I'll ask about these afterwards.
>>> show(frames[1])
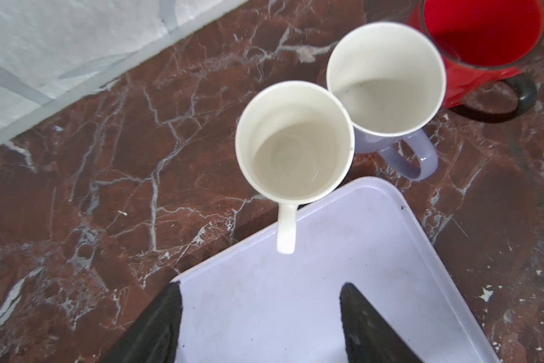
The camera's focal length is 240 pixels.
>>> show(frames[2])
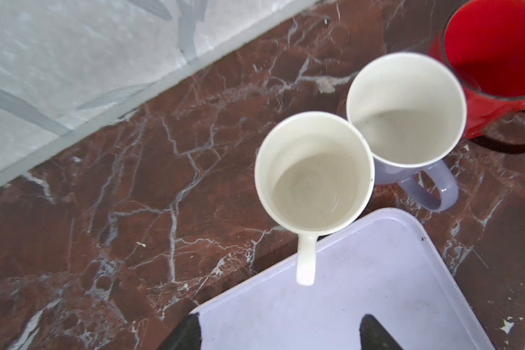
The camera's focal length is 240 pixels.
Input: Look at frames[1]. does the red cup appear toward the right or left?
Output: right
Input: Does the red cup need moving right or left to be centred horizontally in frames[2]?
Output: left
